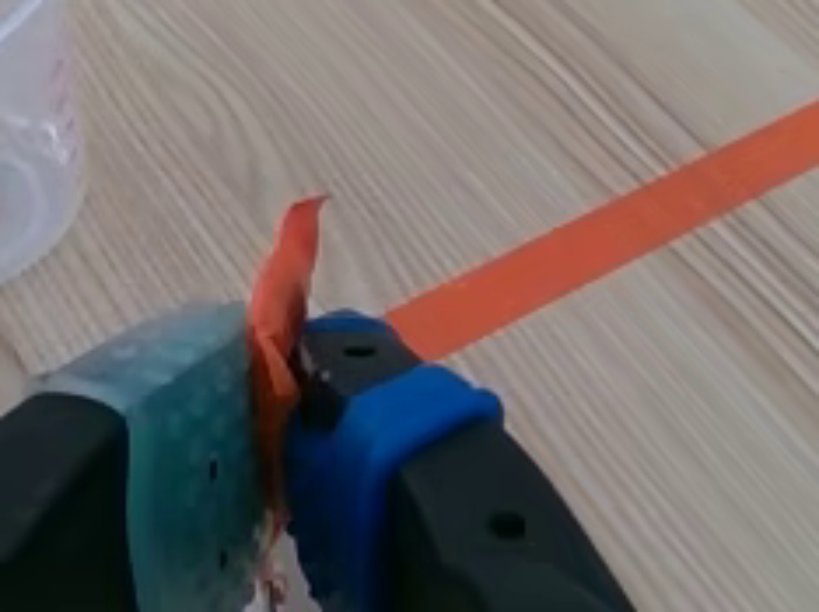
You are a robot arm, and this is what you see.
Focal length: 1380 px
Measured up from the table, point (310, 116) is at 0 cm.
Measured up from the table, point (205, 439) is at 20 cm.
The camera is 30 cm above the table.
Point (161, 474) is 20 cm above the table.
